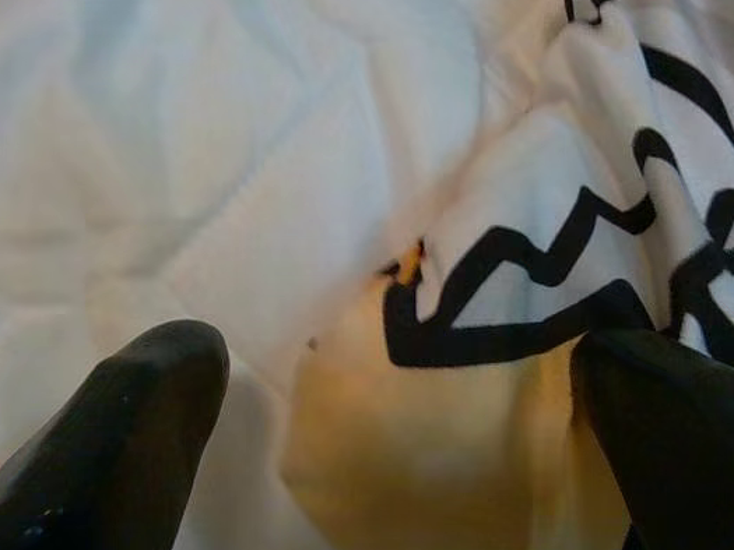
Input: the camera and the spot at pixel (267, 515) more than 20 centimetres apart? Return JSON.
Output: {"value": false}
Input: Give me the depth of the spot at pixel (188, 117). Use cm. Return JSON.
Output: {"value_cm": 13.5}
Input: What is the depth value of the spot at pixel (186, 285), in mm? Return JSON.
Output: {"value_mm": 125}
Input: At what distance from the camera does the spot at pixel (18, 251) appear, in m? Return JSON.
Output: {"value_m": 0.123}
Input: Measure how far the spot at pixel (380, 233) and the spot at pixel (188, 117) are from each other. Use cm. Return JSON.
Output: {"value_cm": 5.3}
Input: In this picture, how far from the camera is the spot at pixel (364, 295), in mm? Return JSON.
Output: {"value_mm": 120}
